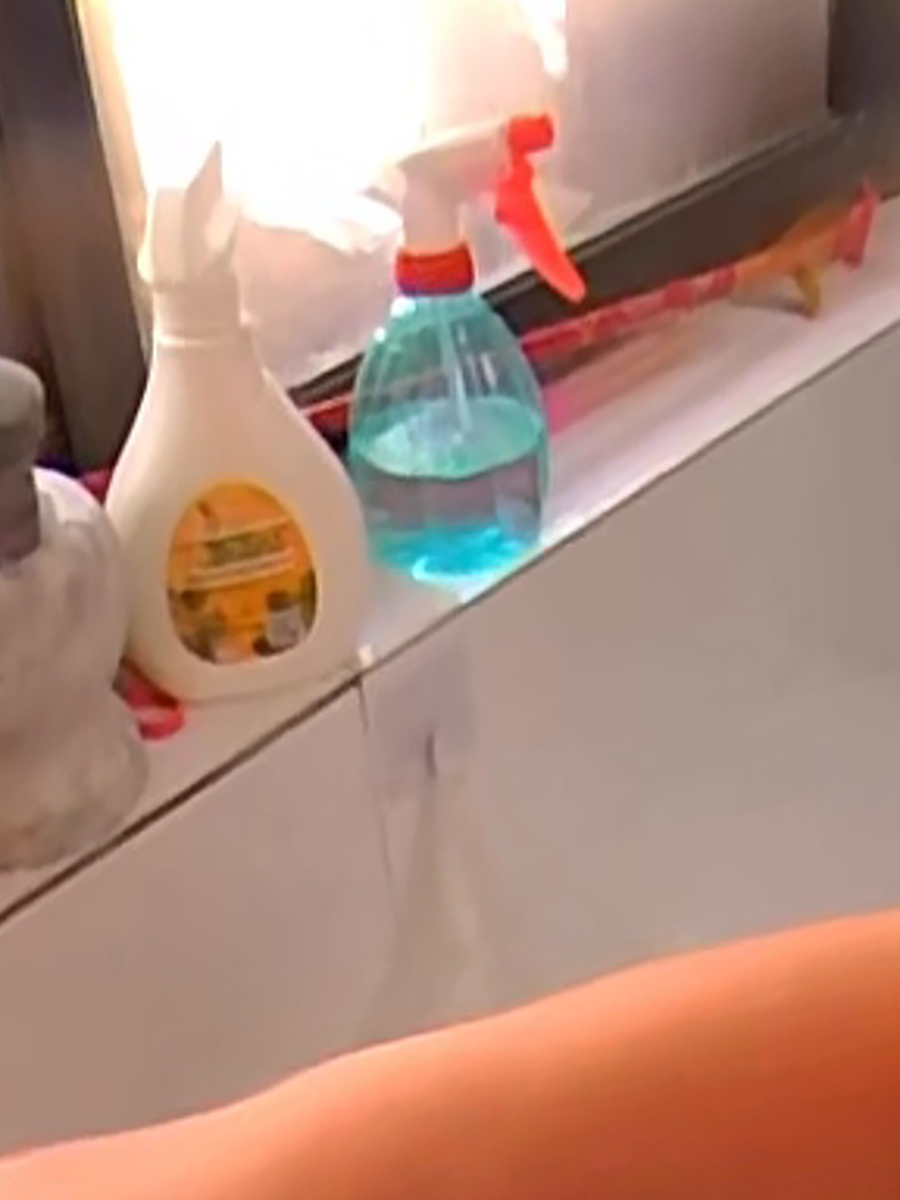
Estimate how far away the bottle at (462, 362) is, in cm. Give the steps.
Endpoints: (519, 114), (434, 580)
Physical span ~ 19.5 cm
Apparent span = sqrt((519 - 434)**2 + (580 - 114)**2) = 474 px
Focal length ~ 1800 px
Distance from the camera = focal length * physical span / apparent span = 1800 * 19.5 / 474 = 74.1 cm
